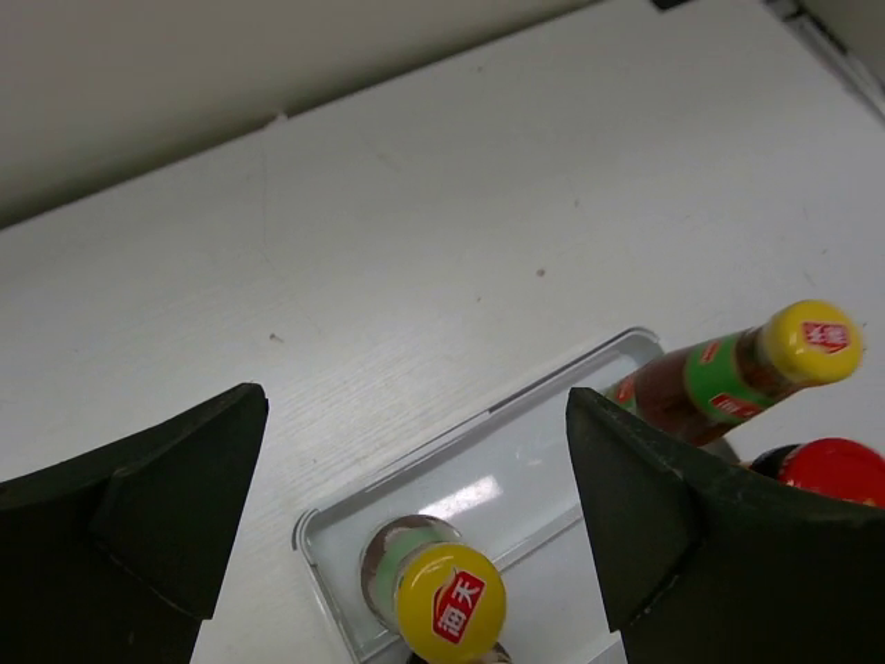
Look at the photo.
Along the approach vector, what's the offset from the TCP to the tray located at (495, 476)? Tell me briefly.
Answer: Roughly 3.0 in.
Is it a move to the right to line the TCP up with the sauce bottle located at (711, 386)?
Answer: Yes
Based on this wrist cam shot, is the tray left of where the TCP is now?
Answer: No
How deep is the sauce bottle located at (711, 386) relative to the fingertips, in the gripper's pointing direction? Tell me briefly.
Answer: 2.3 in more.
